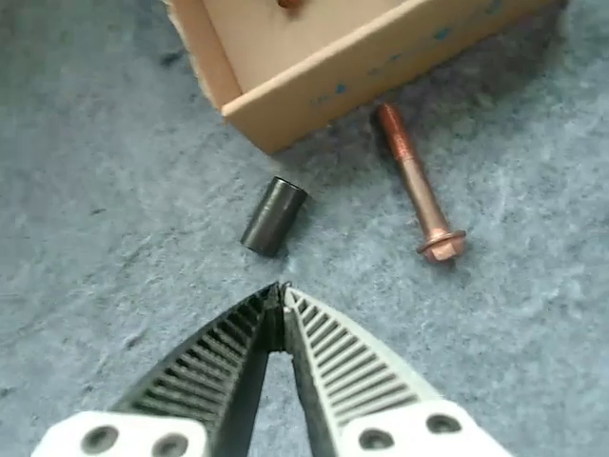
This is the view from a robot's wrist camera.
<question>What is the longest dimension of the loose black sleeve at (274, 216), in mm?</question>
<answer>34</answer>
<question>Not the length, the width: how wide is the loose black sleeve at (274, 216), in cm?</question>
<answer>1.8</answer>
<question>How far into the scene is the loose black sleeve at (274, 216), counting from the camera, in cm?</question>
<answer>19.0</answer>
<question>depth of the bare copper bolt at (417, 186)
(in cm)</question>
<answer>18.0</answer>
